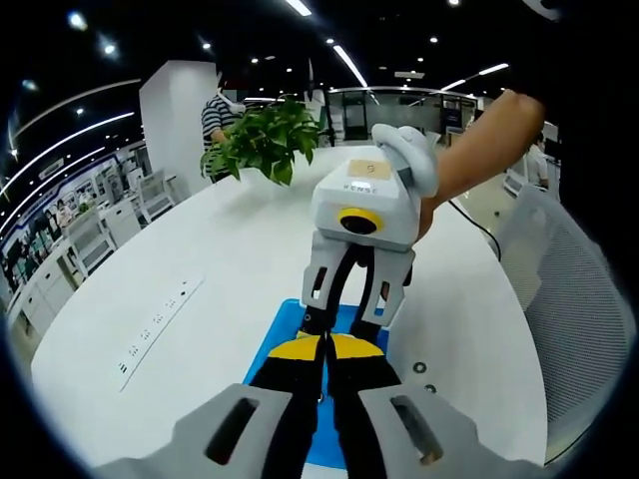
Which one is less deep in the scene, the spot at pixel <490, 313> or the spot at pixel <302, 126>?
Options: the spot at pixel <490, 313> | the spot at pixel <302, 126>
the spot at pixel <490, 313>

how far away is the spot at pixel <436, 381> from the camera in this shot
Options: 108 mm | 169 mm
169 mm

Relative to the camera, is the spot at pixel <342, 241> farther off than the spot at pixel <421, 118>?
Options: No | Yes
No

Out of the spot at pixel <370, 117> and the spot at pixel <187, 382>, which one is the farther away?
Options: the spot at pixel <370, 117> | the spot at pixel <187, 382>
the spot at pixel <370, 117>

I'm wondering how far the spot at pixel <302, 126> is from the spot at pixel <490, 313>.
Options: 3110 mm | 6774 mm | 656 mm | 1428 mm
656 mm

